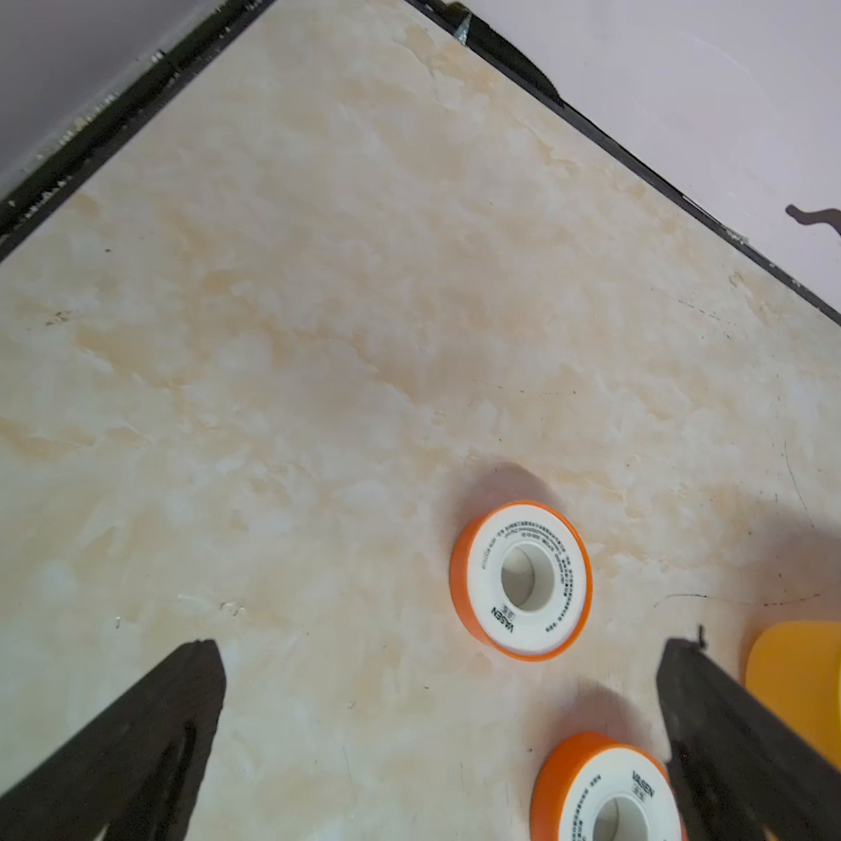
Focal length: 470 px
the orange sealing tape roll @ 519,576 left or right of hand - right
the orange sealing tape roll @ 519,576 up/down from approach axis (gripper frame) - 10.9 cm down
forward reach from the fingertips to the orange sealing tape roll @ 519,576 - 13.0 cm
